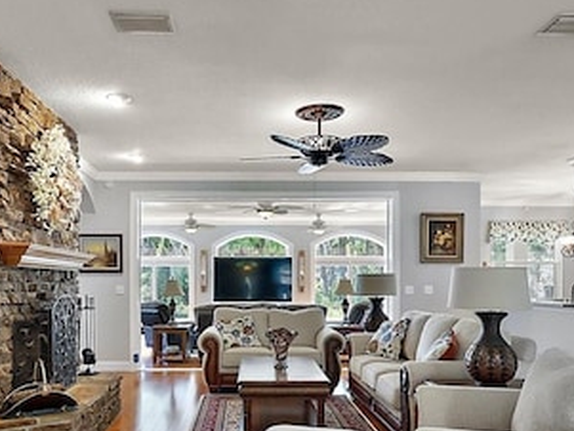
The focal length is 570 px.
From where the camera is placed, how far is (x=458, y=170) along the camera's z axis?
25.9 ft

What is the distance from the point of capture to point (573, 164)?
279 inches

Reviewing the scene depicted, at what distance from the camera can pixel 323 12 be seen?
10.6 feet

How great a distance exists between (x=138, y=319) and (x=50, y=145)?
370 cm

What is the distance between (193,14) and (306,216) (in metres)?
9.32

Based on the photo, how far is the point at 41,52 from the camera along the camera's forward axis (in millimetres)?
3739

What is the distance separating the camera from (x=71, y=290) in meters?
5.40

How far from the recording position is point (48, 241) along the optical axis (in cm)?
475

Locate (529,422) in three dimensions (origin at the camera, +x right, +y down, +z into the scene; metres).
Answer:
(1.04, 0.91, 2.48)

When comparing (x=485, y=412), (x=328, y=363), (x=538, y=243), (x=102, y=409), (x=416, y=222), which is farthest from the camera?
(x=538, y=243)

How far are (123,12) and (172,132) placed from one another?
257 cm

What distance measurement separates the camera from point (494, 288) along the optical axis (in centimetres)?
335

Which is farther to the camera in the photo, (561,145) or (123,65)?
(561,145)

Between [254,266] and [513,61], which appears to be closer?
[513,61]

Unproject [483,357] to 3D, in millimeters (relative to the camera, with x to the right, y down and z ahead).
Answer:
(1177, 872, 3478)

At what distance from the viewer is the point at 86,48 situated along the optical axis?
367 cm

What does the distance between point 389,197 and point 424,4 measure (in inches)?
197

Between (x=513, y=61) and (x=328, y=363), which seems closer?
(x=513, y=61)

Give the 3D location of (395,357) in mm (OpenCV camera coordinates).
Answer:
(1058, 1419, 5613)

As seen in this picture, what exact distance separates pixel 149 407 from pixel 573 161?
216 inches

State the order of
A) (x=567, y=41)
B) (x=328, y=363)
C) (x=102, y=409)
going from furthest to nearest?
(x=328, y=363) > (x=102, y=409) > (x=567, y=41)

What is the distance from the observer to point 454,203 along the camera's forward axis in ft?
26.5

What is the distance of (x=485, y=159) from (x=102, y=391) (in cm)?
515
